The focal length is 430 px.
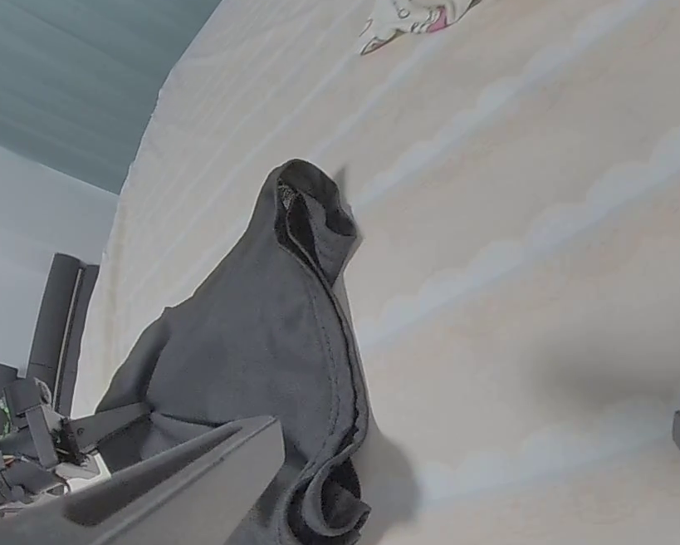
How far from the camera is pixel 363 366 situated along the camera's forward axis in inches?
8.60

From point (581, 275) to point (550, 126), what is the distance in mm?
68

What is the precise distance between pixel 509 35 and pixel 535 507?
21.6 cm

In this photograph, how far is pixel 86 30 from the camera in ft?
5.289

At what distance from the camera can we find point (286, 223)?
260mm

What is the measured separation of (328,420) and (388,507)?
5.0 centimetres

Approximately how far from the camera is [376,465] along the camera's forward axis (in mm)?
194

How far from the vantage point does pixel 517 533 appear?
13.2 centimetres

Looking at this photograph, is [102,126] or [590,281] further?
[102,126]

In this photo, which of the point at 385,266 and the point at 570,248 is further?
the point at 385,266

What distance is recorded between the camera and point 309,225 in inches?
10.20

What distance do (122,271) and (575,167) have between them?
2.901 feet

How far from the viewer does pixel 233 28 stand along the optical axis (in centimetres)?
81.4

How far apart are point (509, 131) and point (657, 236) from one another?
0.086 m

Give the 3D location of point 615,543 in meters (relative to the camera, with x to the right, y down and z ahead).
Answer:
(0.077, 0.087, 0.104)

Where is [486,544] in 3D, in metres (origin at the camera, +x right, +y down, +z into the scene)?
(0.047, 0.101, 0.141)

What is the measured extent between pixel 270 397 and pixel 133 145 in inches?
93.79

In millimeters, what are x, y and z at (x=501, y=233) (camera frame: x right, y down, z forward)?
(66, -15, 168)

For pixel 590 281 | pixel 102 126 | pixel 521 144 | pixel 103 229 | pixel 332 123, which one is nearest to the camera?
pixel 590 281

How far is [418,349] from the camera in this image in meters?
0.191

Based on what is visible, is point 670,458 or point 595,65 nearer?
point 670,458

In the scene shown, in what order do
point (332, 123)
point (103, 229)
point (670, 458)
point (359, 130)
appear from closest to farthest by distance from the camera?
point (670, 458) < point (359, 130) < point (332, 123) < point (103, 229)

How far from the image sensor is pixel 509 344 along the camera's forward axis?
6.05 inches
